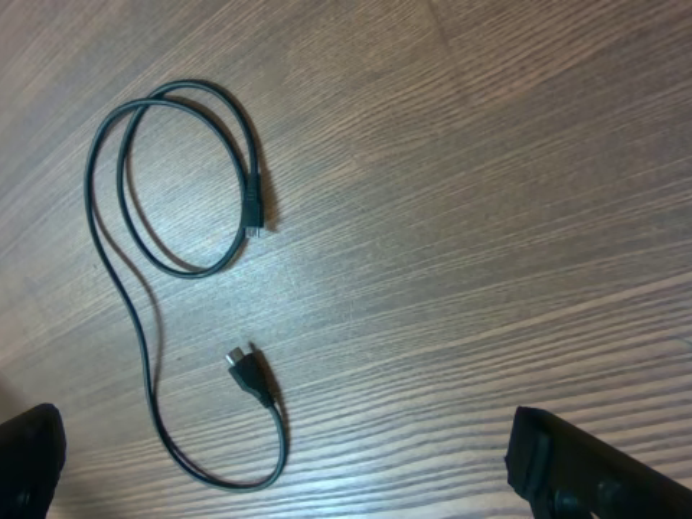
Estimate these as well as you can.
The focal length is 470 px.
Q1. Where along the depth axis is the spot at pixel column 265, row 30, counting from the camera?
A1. That's 30.8 centimetres.

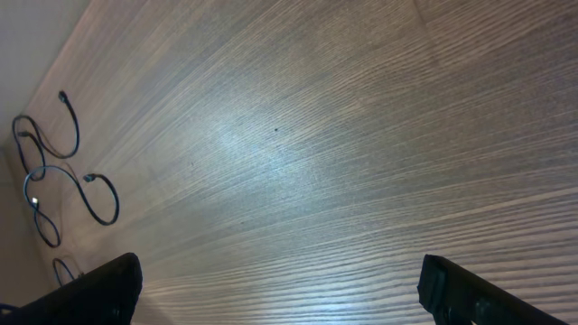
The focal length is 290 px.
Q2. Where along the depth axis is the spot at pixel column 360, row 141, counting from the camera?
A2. That's 29.6 centimetres.

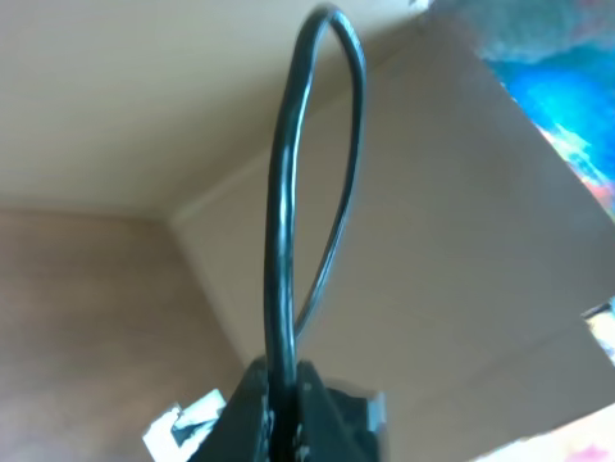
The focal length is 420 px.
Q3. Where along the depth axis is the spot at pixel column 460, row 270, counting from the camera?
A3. That's 82.1 centimetres.

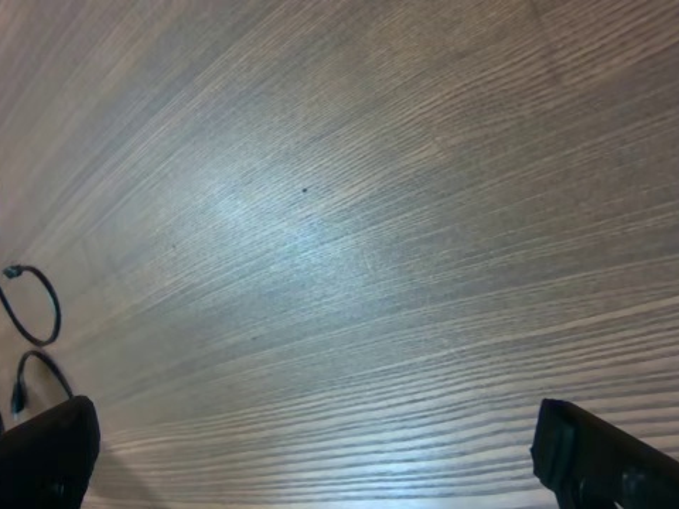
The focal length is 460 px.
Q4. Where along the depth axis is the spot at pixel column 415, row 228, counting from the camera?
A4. That's 30.6 centimetres.

